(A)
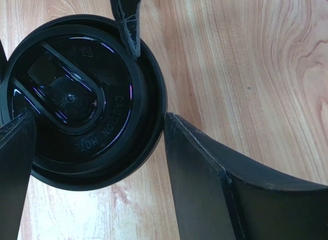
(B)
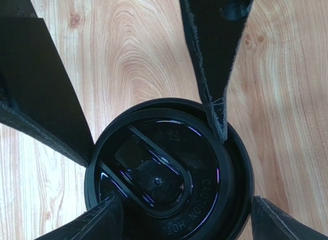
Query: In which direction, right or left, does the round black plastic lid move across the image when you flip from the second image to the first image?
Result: left
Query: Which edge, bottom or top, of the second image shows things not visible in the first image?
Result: top
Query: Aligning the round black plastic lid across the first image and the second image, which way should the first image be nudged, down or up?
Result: down
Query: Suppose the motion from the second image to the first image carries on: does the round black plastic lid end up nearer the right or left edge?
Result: left
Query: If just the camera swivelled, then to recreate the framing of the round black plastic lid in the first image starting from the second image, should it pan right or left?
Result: right
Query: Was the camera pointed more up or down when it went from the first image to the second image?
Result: up
